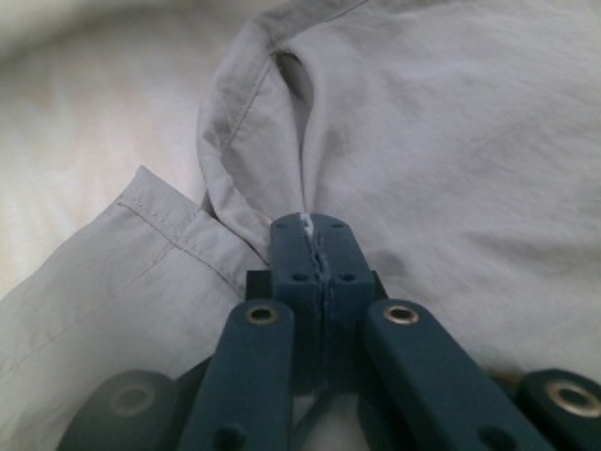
(1) what depth is the stitched hem seen at (151, 217) at
(in centimeters) Digits only. If it isn't there, say 'not visible'.
Solution: 12.2
(2) Could you estimate how far the point at (308, 329) is from the camera, in centimeters? Digits only.
Solution: 8.1
(3) Give me the depth of the point at (481, 102). (in centimeters) Digits only.
Solution: 13.3
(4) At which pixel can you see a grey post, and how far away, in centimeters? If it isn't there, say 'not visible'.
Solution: not visible
